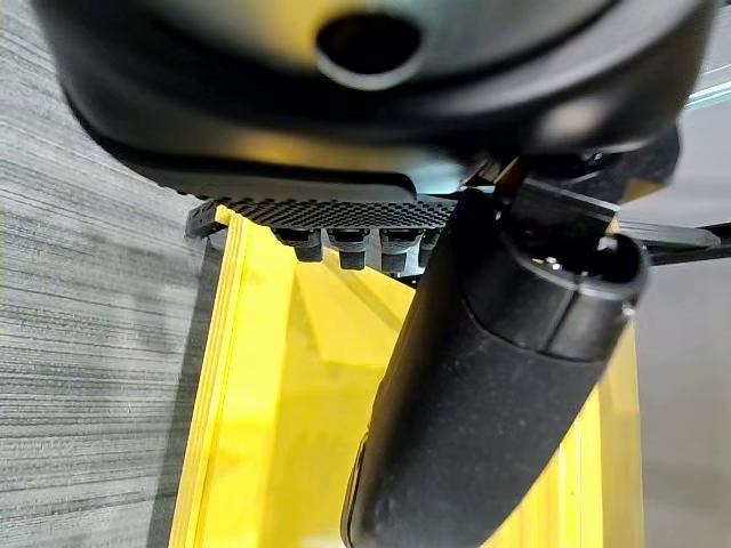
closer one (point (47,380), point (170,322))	point (47,380)
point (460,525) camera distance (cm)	8.7
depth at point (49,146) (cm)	46.0
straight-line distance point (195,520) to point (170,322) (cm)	28.1
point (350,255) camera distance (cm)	18.6
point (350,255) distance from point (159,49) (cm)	14.6
